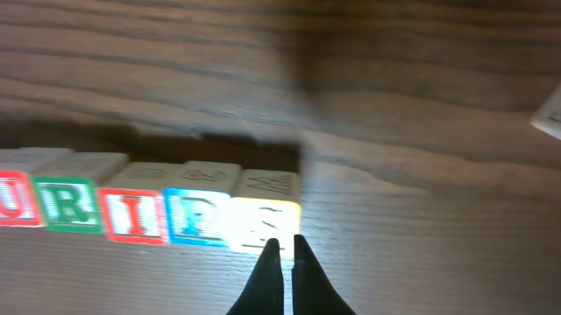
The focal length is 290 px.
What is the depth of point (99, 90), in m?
0.140
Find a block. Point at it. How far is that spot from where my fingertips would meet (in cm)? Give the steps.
Where the fingertips would meet: pixel (277, 260), depth ≈ 9.5 cm
Block: pixel (199, 189), depth ≈ 12.4 cm
Ahead = object depth - fingertip depth = 12.4 - 9.5 = 2.9 cm
Right of the fingertips ≈ -3.4 cm
Down from the fingertips ≈ -2.0 cm
Total distance = √(ahead² + right² + down²) = √(2.9² + (-3.4)² + (-2.0)²) = 4.9 cm
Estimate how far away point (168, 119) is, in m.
0.143
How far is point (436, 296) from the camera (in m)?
0.174
